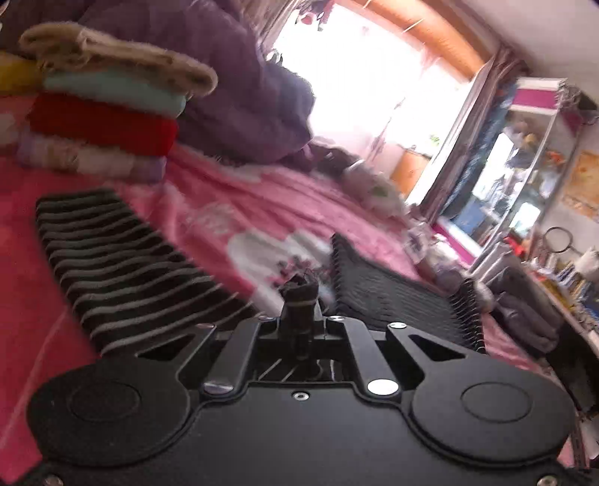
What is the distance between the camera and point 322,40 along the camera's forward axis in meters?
2.75

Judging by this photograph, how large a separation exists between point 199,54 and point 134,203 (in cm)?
39.8

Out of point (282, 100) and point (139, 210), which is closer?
point (139, 210)

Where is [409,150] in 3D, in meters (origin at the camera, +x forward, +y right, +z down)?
(3.386, 1.435, -1.201)

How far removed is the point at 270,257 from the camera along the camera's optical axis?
0.978ft

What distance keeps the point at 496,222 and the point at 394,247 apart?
1.69 metres

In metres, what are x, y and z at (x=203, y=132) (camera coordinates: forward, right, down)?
(0.514, -0.200, -0.221)

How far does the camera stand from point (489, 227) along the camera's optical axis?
1.75 meters

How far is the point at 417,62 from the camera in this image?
288.0 cm

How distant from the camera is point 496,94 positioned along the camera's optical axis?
1.77 m

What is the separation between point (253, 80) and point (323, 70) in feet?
9.80

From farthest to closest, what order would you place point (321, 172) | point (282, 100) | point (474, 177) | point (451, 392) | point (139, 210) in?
point (474, 177), point (321, 172), point (282, 100), point (139, 210), point (451, 392)

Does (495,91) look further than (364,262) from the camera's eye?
Yes

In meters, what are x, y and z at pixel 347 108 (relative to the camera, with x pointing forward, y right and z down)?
(3.213, 0.581, -1.668)

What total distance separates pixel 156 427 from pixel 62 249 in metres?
0.18

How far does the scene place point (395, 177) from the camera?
3496 mm

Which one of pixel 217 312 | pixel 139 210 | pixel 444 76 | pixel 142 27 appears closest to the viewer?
pixel 217 312

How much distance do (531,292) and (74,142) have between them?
2.955 feet

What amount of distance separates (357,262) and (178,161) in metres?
0.32

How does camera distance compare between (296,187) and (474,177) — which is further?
(474,177)

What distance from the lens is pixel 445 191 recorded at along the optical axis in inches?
84.30

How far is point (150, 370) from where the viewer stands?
60mm

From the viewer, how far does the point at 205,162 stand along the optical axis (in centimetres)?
47.4
